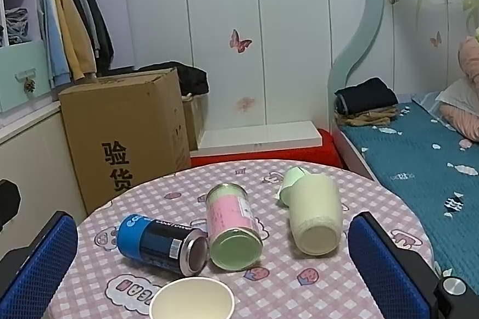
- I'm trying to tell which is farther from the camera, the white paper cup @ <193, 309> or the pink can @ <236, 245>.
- The pink can.
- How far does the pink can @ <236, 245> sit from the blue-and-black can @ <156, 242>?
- 10.0 cm.
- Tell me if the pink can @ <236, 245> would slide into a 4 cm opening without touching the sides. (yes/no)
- No.
